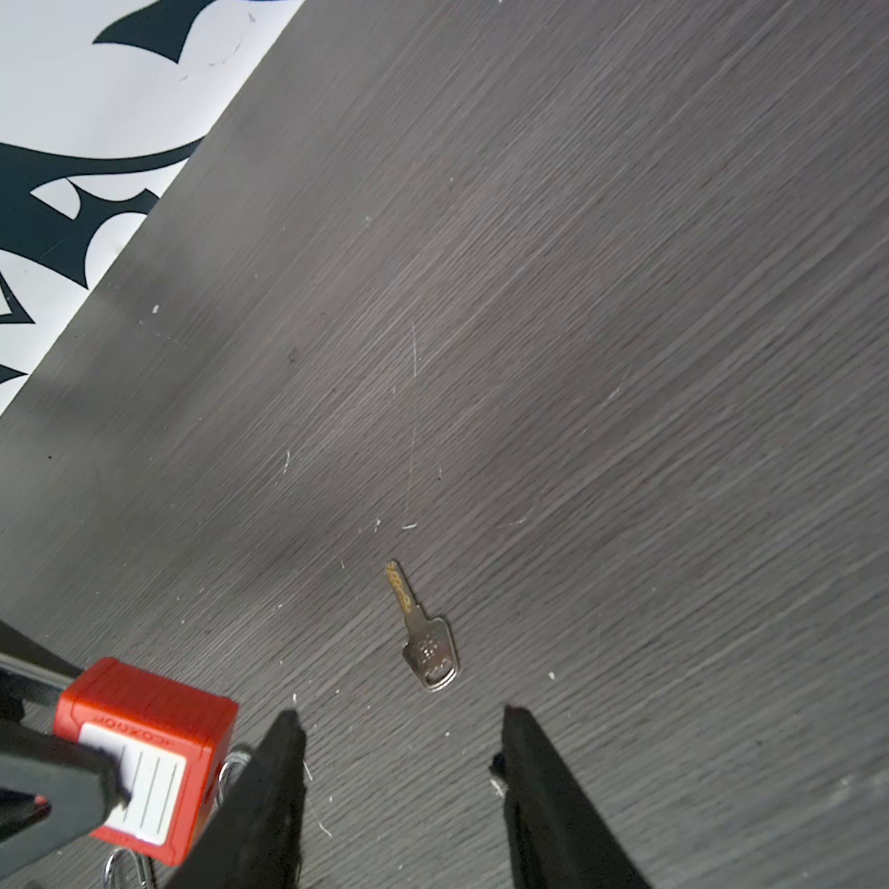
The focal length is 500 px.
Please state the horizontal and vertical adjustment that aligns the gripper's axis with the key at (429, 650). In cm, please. right by 1.2 and down by 7.2
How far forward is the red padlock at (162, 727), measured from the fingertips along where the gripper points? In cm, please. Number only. 2.9
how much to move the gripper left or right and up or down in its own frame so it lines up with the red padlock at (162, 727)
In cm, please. left by 6.4 and down by 3.7
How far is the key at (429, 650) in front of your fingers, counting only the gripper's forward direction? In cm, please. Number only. 8.6
